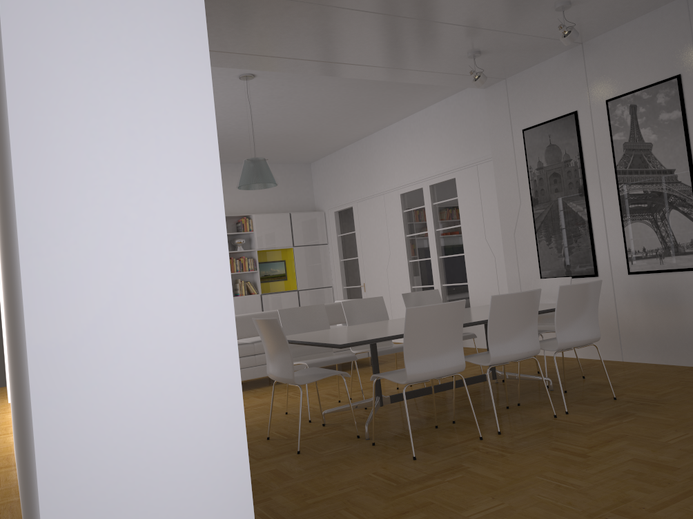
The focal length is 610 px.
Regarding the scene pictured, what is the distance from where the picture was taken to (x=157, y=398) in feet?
4.06

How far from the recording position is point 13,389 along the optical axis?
3054 millimetres

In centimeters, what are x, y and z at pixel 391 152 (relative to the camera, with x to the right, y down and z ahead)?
(73, -172, 978)

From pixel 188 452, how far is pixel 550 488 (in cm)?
237

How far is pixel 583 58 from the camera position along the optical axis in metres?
6.35

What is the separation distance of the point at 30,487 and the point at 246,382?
607 cm

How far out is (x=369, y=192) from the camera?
10453 millimetres

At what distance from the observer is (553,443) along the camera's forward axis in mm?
3786

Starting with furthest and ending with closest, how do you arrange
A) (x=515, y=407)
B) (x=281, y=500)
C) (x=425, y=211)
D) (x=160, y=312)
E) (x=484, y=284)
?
(x=425, y=211) > (x=484, y=284) > (x=515, y=407) > (x=281, y=500) > (x=160, y=312)

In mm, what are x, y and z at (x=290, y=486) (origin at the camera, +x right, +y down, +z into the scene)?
(-316, 1295, 3511)

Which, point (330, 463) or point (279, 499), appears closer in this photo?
point (279, 499)

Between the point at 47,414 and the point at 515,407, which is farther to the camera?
the point at 515,407

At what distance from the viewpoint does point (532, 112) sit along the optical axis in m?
7.00

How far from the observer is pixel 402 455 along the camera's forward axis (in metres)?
3.88

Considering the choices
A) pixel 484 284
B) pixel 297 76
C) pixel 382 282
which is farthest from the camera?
pixel 382 282

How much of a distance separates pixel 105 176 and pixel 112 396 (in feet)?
1.42

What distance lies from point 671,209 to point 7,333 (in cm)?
551

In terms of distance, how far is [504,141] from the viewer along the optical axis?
7.42 metres

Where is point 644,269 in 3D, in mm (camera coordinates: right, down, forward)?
(2893, 100, 5937)

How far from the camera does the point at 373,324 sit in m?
5.33

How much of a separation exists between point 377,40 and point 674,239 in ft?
10.9

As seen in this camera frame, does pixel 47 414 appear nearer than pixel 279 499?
Yes

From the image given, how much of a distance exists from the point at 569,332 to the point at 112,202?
3993 mm
